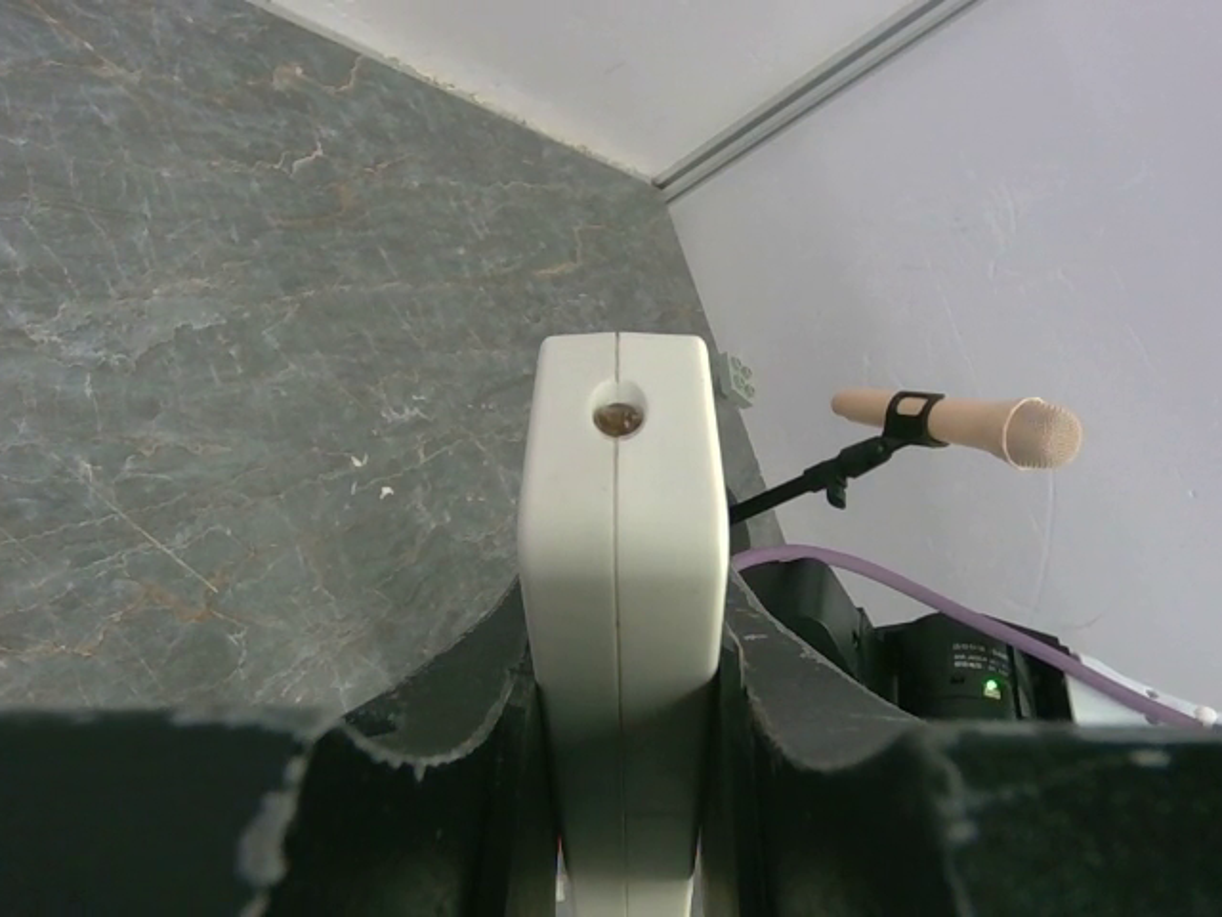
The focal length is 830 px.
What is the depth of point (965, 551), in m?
0.823
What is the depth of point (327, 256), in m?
0.525
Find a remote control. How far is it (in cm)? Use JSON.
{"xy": [623, 505], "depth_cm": 8.1}
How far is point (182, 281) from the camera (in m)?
0.437
